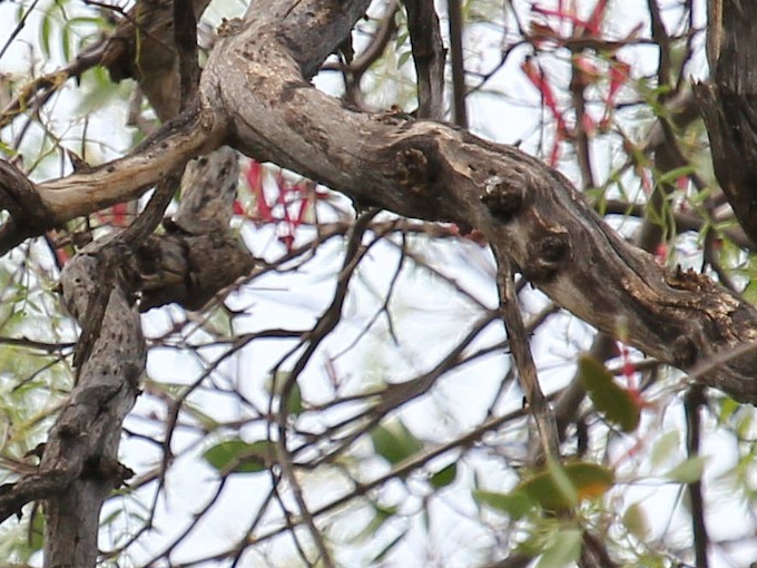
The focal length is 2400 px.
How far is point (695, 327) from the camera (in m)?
1.291
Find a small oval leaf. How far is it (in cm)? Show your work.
Pixel: (608, 394)
Edge pixels: (579, 354), (635, 430)
Size in pixels = sqrt((635 - 579)**2 + (430 - 354)**2) = 94 px
Physical size ~ 4.3 cm
Depth = focal length * physical size / size in pixels = 2400 * 4.3 / 94 = 109.8 cm
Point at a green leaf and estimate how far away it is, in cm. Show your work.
Pixel: (567, 485)
Edge pixels: (517, 492), (615, 477)
Size in pixels = sqrt((615 - 517)**2 + (492 - 477)**2) = 99 px
Physical size ~ 4.5 cm
Depth = focal length * physical size / size in pixels = 2400 * 4.5 / 99 = 109.1 cm
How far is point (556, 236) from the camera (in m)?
1.299
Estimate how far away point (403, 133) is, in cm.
133.1
